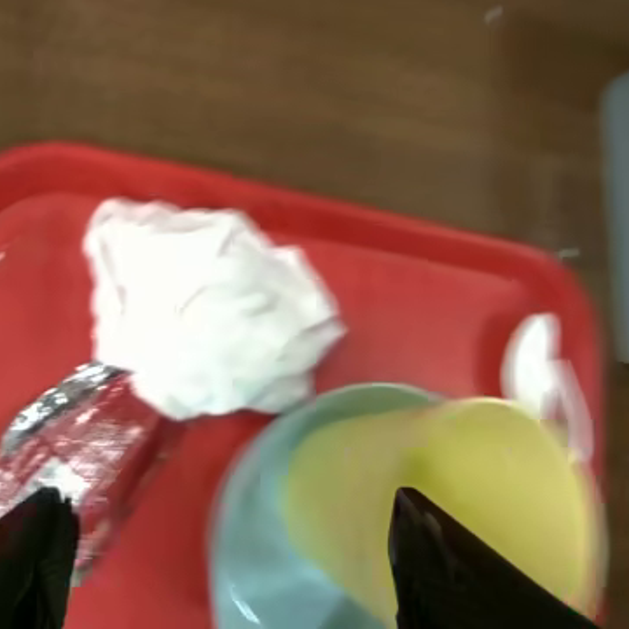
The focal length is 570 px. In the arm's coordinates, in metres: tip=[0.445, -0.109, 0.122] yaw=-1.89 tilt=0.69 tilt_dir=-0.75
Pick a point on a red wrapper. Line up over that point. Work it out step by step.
Red wrapper: at (49, 458)
Spot straight below the gripper: (126, 456)
Error right in the picture ≈ -0.026 m
Error up in the picture ≈ -0.001 m
Picture right, in the arm's axes = (cos(yaw), sin(yaw)) = (cos(-1.89), sin(-1.89)) = (-0.314, -0.949)
Picture up, in the arm's axes = (-sin(yaw), cos(yaw)) = (0.949, -0.314)
Move = error right × picture right + error up × picture up = -0.026 × (-0.314, -0.949) + (-0.001) × (0.949, -0.314) = (0.007, 0.025) m
Goal = tip + move = (0.445, -0.109) + (0.007, 0.025) = (0.452, -0.084) m
Distance to move = √(0.007² + 0.025²) = 0.026 m
Already lined up (within 0.02 m)? 0.026 ≥ 0.02, so no
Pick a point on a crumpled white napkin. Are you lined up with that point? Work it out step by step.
Crumpled white napkin: at (207, 311)
Spot straight below the gripper: (126, 456)
Error right in the picture ≈ 0.022 m
Error up in the picture ≈ 0.051 m
Picture right, in the arm's axes = (cos(yaw), sin(yaw)) = (cos(-1.89), sin(-1.89)) = (-0.314, -0.949)
Picture up, in the arm's axes = (-sin(yaw), cos(yaw)) = (0.949, -0.314)
Move = error right × picture right + error up × picture up = 0.022 × (-0.314, -0.949) + 0.051 × (0.949, -0.314) = (0.041, -0.037) m
Goal = tip + move = (0.445, -0.109) + (0.041, -0.037) = (0.486, -0.146) m
Distance to move = √(0.041² + (-0.037)²) = 0.055 m
Lined up (within 0.02 m)? 0.055 ≥ 0.02, so no
